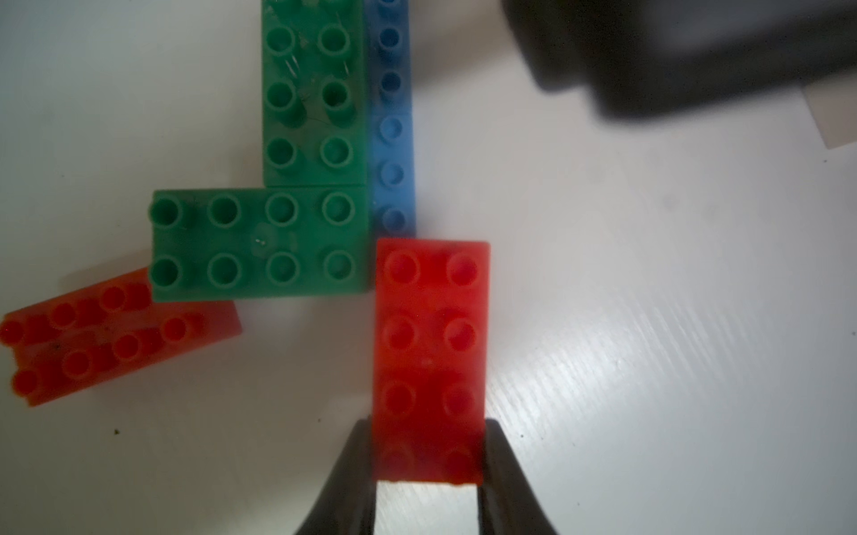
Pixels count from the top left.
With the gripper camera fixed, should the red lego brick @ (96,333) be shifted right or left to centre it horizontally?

Right

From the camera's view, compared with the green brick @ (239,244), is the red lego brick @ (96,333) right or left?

Left

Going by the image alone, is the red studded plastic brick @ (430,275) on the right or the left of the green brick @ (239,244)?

Right

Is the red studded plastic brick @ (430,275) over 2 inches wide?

No

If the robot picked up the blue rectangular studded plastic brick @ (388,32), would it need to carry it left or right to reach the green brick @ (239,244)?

Left

